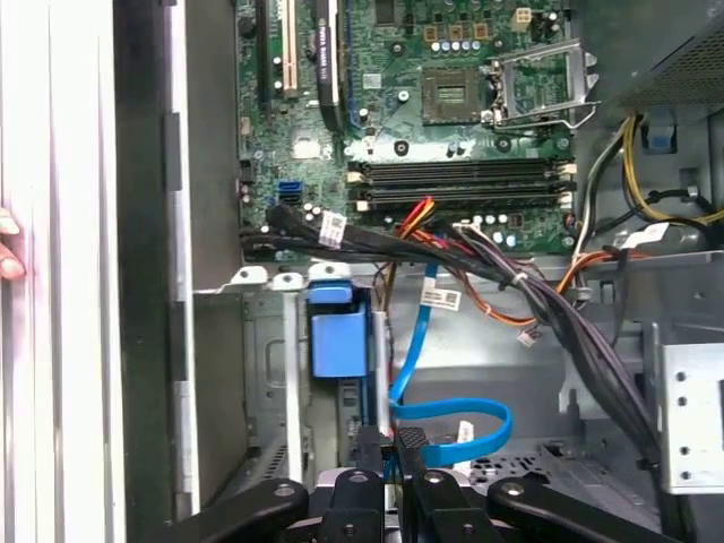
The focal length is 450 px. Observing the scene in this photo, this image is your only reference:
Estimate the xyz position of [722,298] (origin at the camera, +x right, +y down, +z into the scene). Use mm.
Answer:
(158, 9, 193)

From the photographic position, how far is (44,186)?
1.164 ft

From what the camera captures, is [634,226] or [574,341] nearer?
[574,341]

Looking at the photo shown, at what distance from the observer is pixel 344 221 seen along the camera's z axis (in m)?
0.250

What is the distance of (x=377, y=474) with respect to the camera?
12.2 cm

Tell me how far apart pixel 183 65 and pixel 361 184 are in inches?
6.32

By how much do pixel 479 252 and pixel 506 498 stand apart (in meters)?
0.184

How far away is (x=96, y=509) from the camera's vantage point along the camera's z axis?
347 millimetres

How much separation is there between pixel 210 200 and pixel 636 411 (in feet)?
0.762

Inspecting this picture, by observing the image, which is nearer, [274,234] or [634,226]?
[274,234]

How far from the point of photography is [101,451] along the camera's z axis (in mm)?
348

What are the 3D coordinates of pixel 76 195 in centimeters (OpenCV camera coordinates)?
(-22.5, -6.5, 35.4)

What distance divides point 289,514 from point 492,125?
302 mm

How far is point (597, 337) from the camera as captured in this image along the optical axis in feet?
0.807

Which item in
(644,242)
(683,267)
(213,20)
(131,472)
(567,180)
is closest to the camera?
(131,472)

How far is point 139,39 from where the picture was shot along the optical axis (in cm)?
17.6

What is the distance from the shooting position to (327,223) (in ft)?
0.833

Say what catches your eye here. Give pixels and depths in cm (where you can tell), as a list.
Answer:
- board [451,101]: 32.9 cm
- flat blue wire [457,406]
